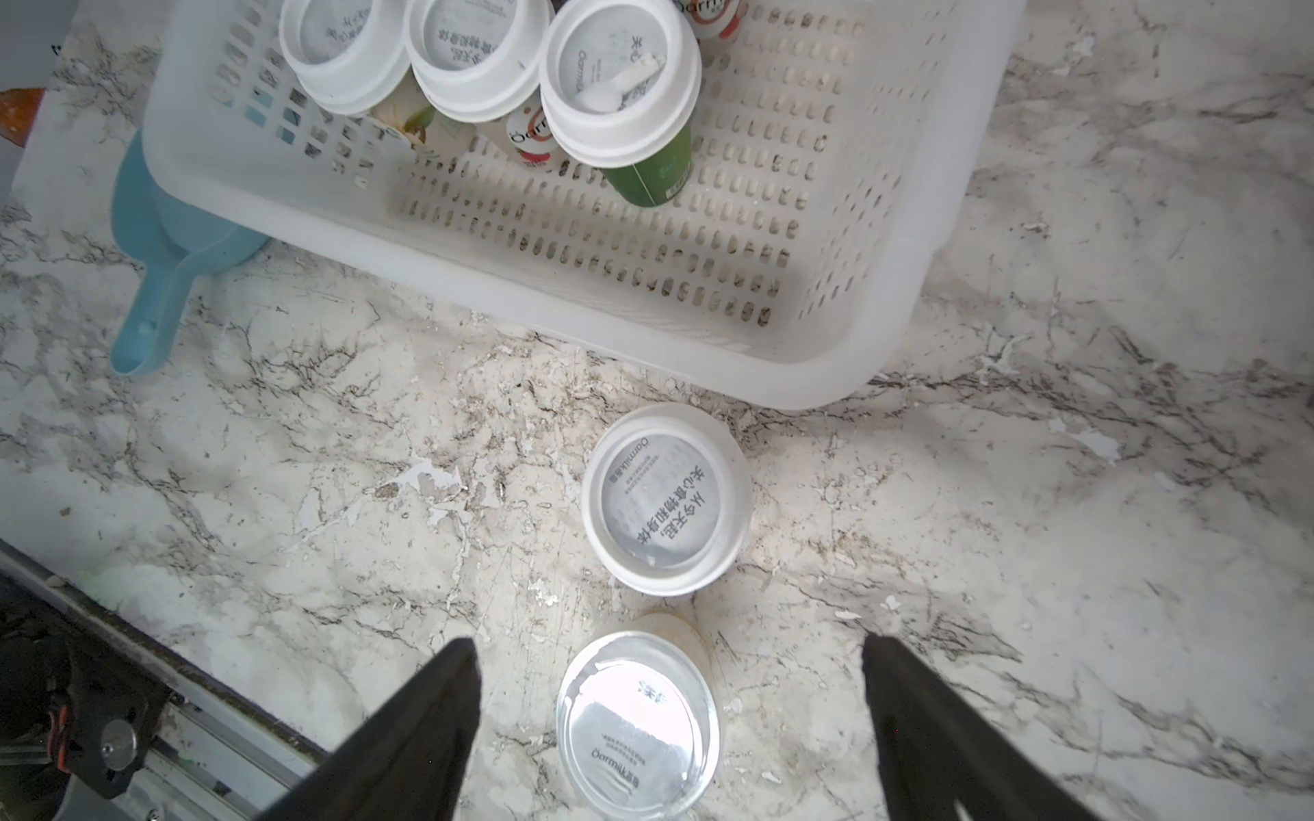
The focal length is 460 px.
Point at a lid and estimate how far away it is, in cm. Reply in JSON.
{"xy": [604, 35], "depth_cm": 19.0}
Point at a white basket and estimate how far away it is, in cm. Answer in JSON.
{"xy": [755, 286], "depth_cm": 26.0}
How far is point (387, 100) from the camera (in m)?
0.234
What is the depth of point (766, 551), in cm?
24.6
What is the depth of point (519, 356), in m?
0.283
